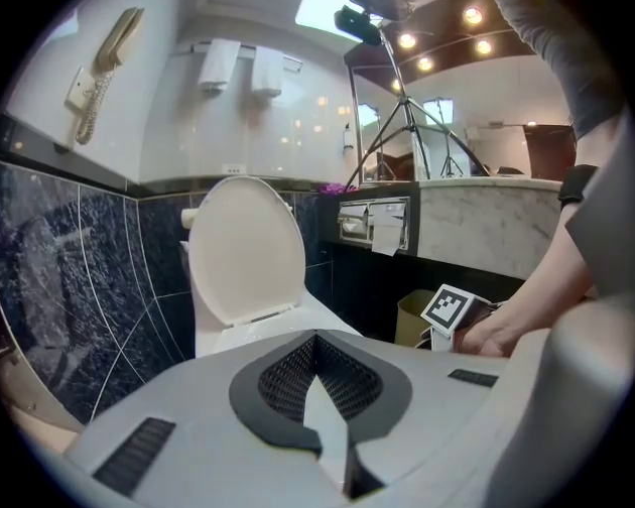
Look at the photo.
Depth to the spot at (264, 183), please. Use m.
0.465m
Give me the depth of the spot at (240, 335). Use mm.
346mm
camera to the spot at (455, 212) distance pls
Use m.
0.309m
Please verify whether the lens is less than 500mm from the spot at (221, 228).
yes
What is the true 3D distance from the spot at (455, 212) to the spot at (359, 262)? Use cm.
79.3cm
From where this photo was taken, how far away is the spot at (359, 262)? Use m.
1.082m
